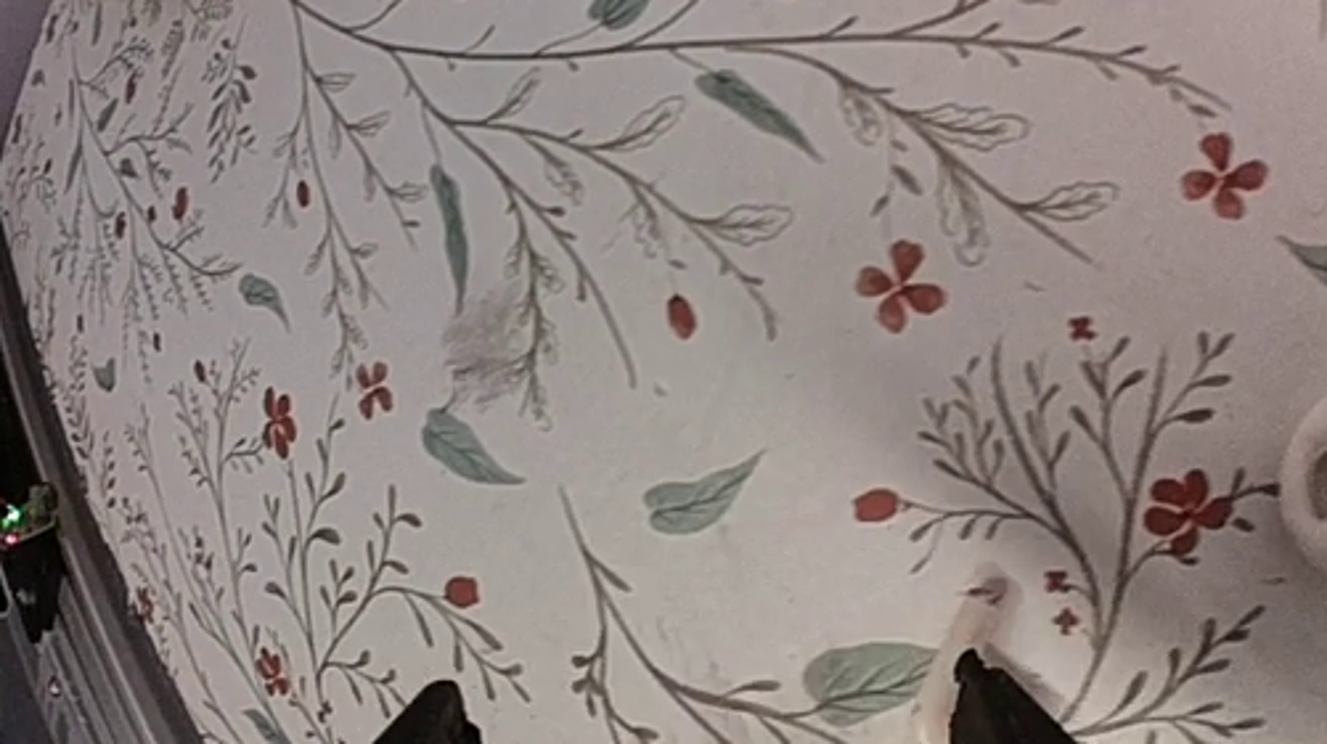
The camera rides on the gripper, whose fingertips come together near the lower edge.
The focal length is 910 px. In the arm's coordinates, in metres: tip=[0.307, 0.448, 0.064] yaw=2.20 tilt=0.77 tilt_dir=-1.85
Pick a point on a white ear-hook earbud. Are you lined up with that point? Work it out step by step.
White ear-hook earbud: at (973, 628)
Where the gripper would land if lowered straight down: (885, 614)
Gap right in the image: about 0.017 m
Gap up in the image: about -0.001 m
Image right, in the arm's axes = (cos(yaw), sin(yaw)) = (cos(2.20), sin(2.20)) = (-0.589, 0.808)
Image up, in the arm's axes = (-sin(yaw), cos(yaw)) = (-0.808, -0.589)
Move = gap right * image right + gap up * image up = 0.017 * (-0.589, 0.808) + (-0.001) * (-0.808, -0.589) = (-0.009, 0.014) m
Goal = tip + move = (0.307, 0.448) + (-0.009, 0.014) = (0.298, 0.462) m
Length of the move = sqrt((-0.009)^2 + 0.014^2) = 0.017 m
Lined up (within 0.02 m)? 0.017 < 0.02, so yes
